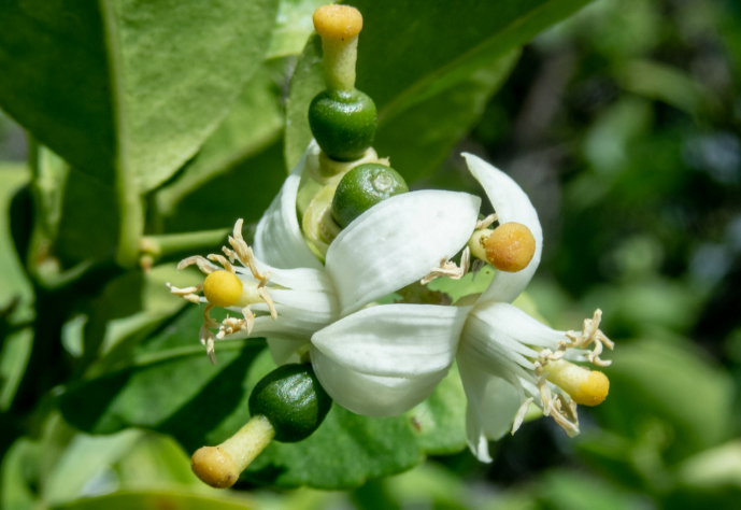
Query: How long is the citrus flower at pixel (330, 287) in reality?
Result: About 2.9 cm
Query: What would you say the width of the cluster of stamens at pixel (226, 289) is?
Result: About 1.4 cm
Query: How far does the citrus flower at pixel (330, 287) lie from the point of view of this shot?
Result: About 11.8 cm
